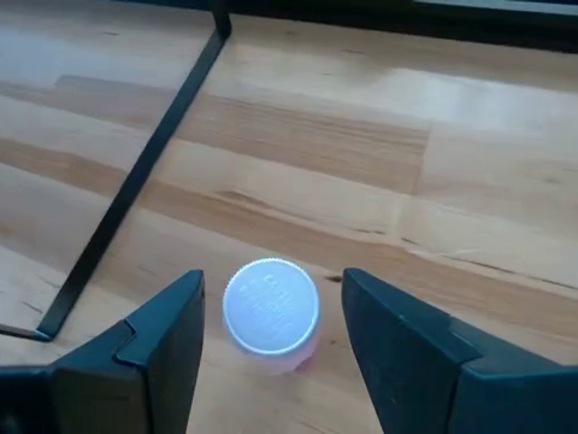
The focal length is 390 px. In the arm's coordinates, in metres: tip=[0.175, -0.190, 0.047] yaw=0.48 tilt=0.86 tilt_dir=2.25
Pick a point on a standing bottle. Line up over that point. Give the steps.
Standing bottle: at (271, 306)
Spot straight below the gripper: (280, 283)
Gap right in the picture ≈ -0.003 m
Gap up in the picture ≈ -0.006 m
Picture right, in the arm's axes = (cos(yaw), sin(yaw)) = (cos(0.48), sin(0.48)) = (0.887, 0.462)
Picture up, in the arm's axes = (-sin(yaw), cos(yaw)) = (-0.462, 0.887)
Move = gap right × picture right + gap up × picture up = -0.003 × (0.887, 0.462) + (-0.006) × (-0.462, 0.887) = (0.000, -0.007) m
Goal = tip + move = (0.175, -0.190) + (0.000, -0.007) = (0.175, -0.197) m
Distance to move = √(0.000² + (-0.007)²) = 0.007 m
Lined up before moving (within 0.02 m)? 0.007 < 0.02, so yes
